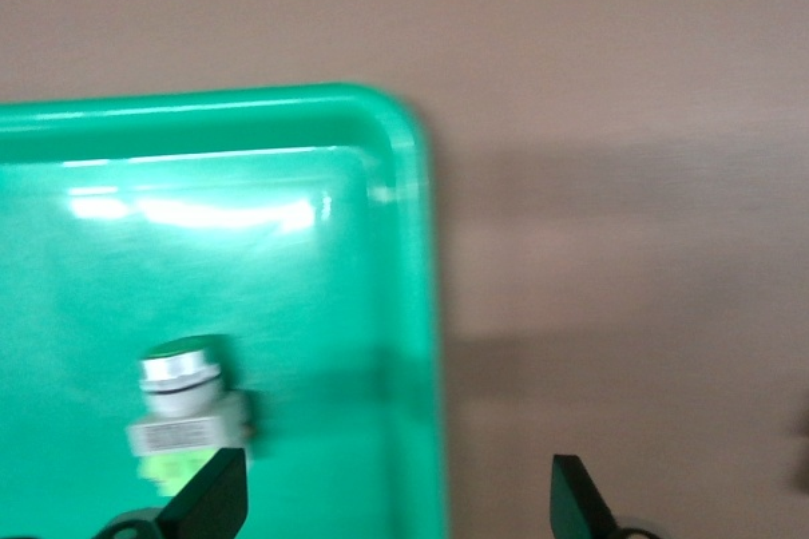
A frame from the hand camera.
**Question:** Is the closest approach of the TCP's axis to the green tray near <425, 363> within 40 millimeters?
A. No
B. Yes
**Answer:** B.

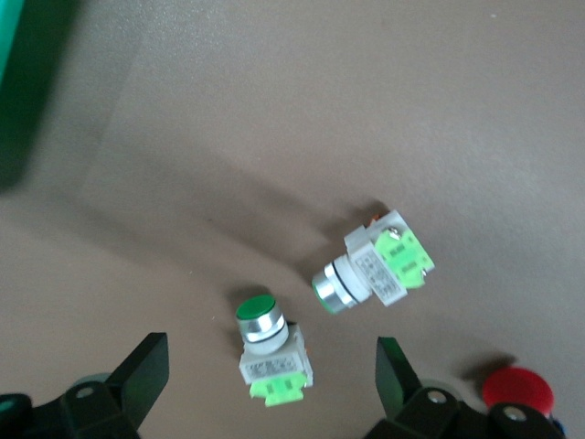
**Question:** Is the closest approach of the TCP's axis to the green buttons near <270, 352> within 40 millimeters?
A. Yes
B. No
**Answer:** A.

